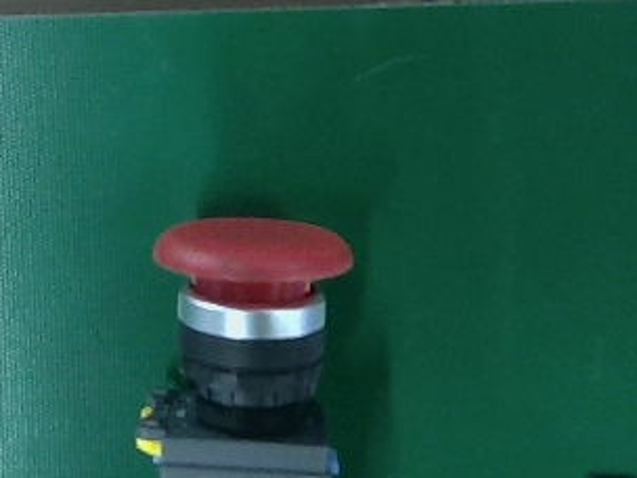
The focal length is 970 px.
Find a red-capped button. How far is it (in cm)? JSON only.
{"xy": [242, 263], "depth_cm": 19.4}
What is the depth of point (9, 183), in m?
0.214
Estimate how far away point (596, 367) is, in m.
0.211
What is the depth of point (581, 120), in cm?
20.9
